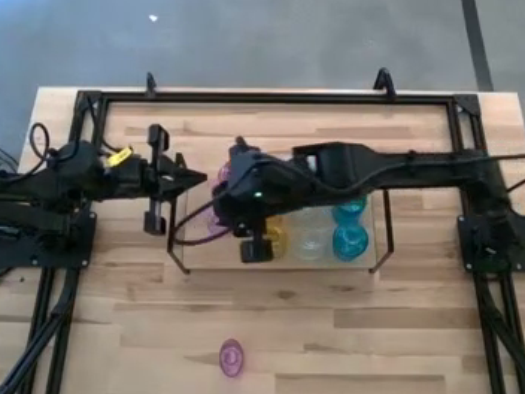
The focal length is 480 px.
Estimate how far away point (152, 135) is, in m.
0.78
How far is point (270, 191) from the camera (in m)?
0.60
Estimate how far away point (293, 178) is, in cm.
61.1
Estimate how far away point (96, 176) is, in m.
0.75
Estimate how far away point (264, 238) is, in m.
0.72
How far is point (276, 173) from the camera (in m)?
0.59
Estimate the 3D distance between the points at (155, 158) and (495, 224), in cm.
60.5
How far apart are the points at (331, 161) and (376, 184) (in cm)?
6.3
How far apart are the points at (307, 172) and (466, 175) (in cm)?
21.2
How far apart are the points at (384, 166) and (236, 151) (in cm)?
22.7
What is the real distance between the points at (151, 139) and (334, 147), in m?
0.32
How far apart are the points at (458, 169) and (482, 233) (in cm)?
33.6
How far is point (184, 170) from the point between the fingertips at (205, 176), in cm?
3.5
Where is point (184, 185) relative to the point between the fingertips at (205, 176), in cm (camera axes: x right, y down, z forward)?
-3.3, 1.5, -0.8
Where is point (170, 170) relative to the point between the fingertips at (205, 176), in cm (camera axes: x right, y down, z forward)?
-5.5, -1.0, -0.6
